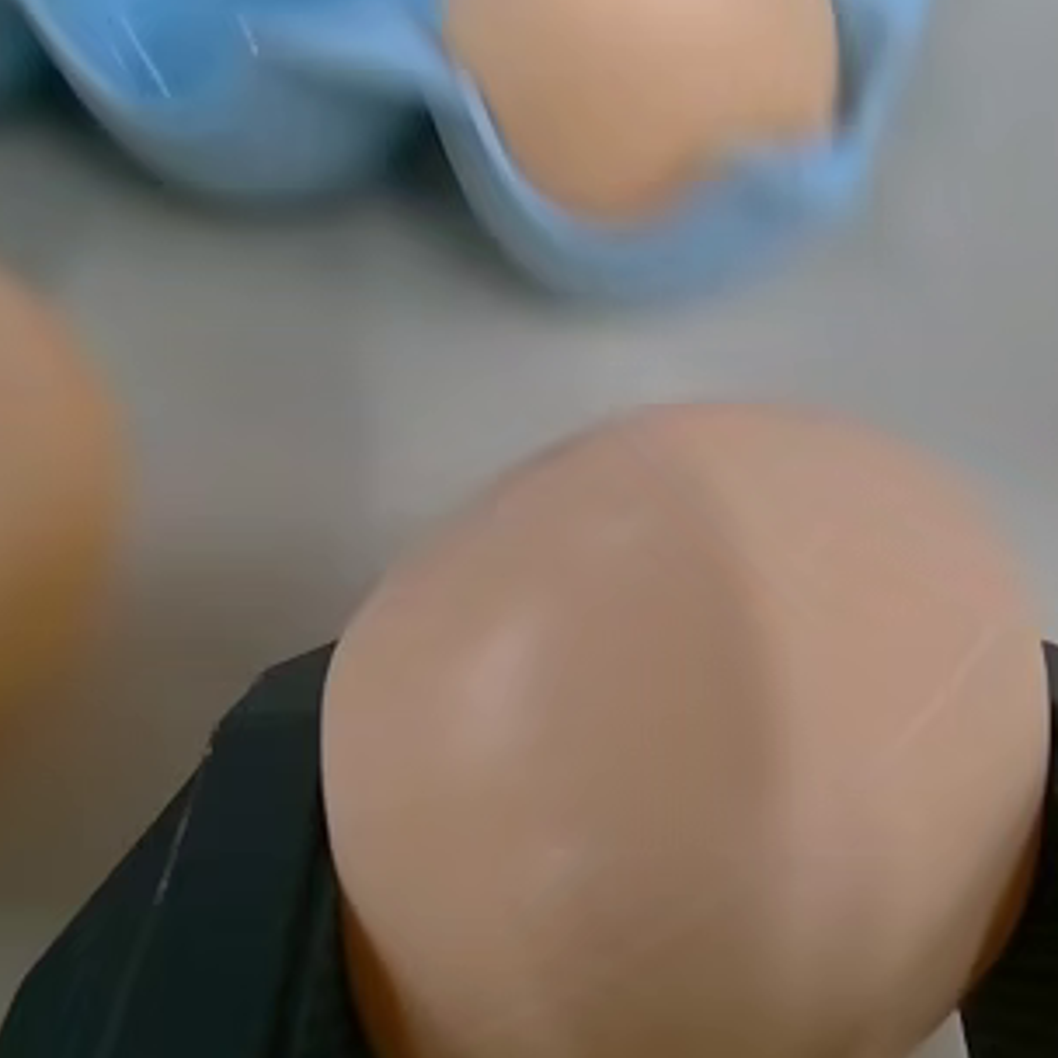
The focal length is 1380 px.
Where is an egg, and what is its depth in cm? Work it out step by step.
Location: (690, 725)
Edges: (325, 791), (1042, 791)
Size in the image = 1042 − 325 = 717 px
Real size ≈ 3.8 cm
Distance from the camera = focal length × real size ÷ size in the image = 1380 × 3.8 ÷ 717 = 7.3 cm
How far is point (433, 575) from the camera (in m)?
0.07
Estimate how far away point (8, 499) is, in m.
0.10
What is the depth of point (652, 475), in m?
0.07
